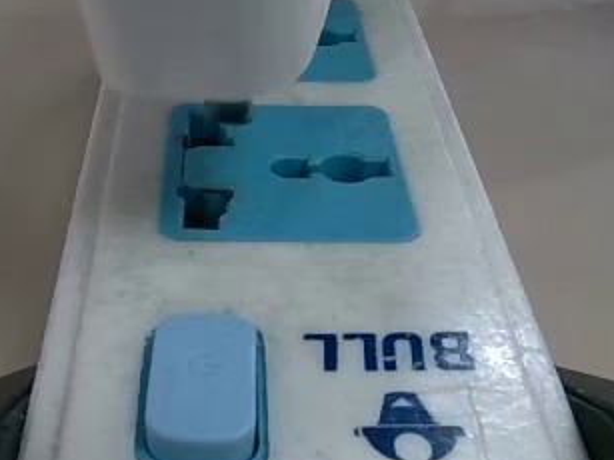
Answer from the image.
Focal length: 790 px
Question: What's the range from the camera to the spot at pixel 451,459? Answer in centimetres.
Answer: 8

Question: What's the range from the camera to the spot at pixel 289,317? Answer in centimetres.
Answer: 9

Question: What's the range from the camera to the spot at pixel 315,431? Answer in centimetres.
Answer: 8

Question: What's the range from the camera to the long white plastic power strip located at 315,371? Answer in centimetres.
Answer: 8

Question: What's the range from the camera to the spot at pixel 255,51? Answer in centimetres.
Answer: 8

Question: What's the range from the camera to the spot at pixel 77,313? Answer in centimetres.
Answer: 9

